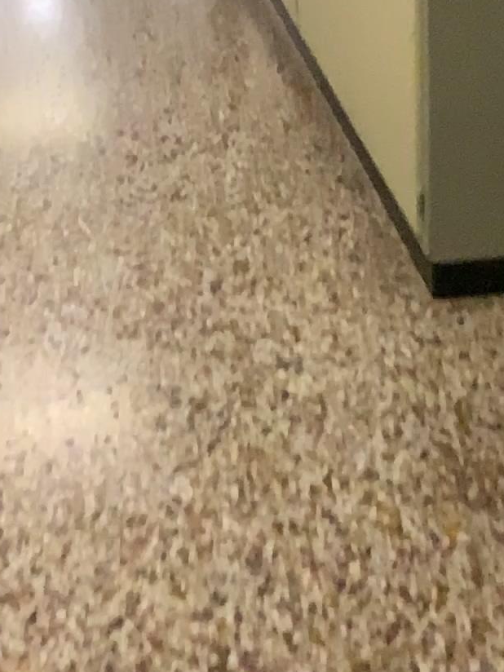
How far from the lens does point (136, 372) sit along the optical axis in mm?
2449

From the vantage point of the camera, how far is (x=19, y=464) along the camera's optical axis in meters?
2.24

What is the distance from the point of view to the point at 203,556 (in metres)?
2.01

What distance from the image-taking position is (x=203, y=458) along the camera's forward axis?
2.22m

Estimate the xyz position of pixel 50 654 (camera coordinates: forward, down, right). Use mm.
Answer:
(1860, 452, -286)

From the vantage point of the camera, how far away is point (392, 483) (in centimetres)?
212

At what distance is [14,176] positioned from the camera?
3.24 m

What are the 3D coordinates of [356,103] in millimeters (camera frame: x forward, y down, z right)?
(2885, -523, 235)

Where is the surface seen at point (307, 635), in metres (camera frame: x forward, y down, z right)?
(1.85, 0.42, 0.08)

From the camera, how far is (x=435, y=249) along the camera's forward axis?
2529 mm

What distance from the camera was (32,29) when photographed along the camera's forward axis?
4.20 meters

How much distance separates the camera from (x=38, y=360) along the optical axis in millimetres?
2513
